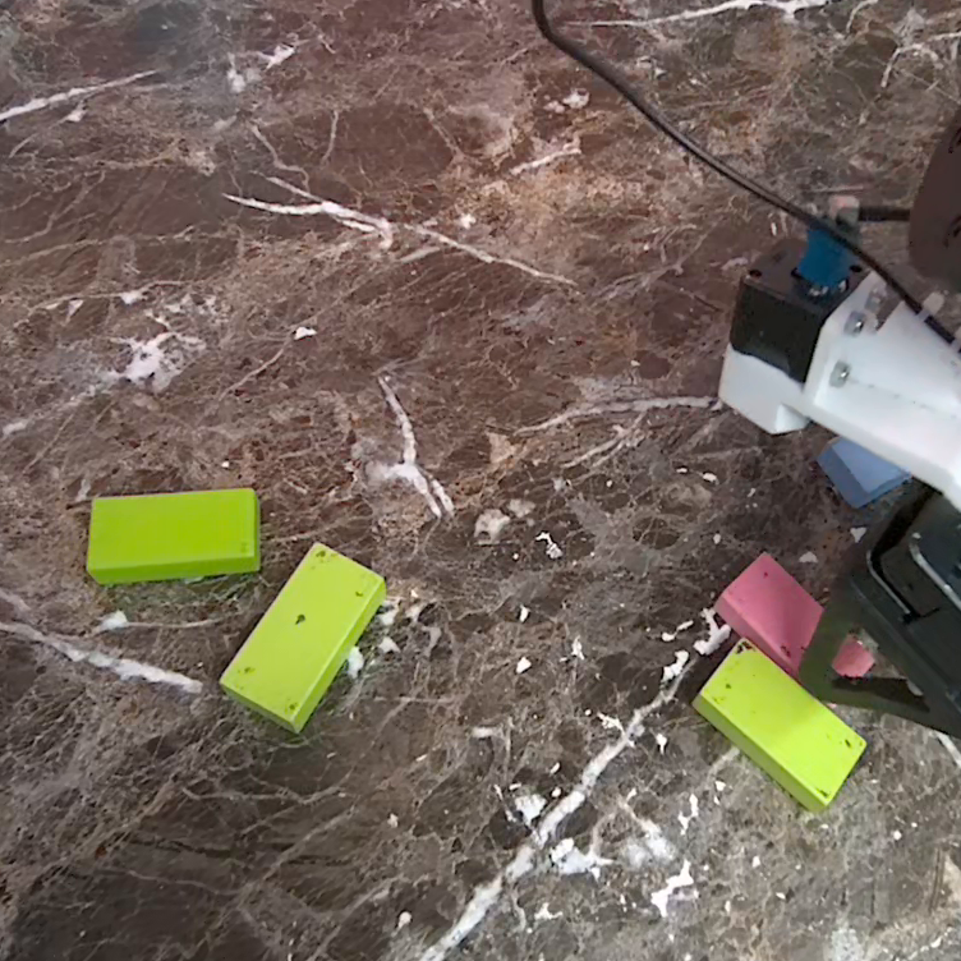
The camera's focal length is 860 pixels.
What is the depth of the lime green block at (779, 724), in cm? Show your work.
Physical size ≈ 6.0 cm
Opposite edges: (718, 671), (844, 781)
Apparent size = √((844 − 718)² + (781 − 671)²) = 167 px
Depth = focal length × physical size ÷ apparent size = 860 × 6.0 ÷ 167 = 30.9 cm
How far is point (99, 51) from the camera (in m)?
0.440
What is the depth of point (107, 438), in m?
0.350
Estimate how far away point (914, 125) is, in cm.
51.3
